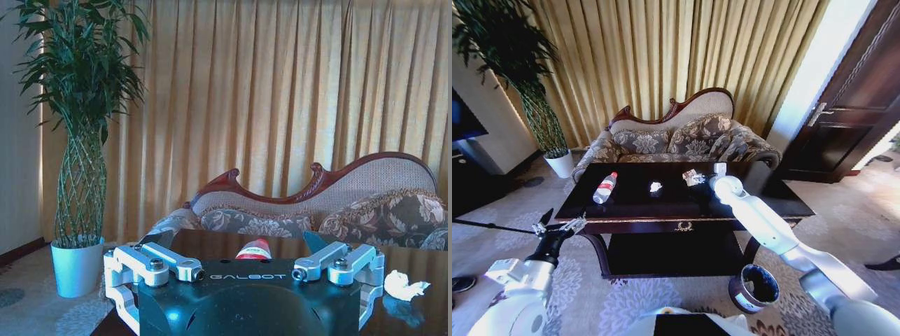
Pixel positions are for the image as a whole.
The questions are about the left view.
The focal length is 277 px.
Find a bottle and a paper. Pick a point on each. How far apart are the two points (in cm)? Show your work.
Bottle: pixel (255, 248), depth ≈ 49.6 cm
Paper: pixel (405, 285), depth ≈ 46.0 cm
Difference in the image plane ≈ 25.4 cm
Depth difference = 49.6 - 46.0 = 3.6 cm
Straight-line distance = √(difference in the image plane² + depth difference²) = √(25.4² + 3.6²) = 25.7 cm
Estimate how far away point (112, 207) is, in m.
2.56
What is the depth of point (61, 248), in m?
1.82
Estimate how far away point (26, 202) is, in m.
2.40
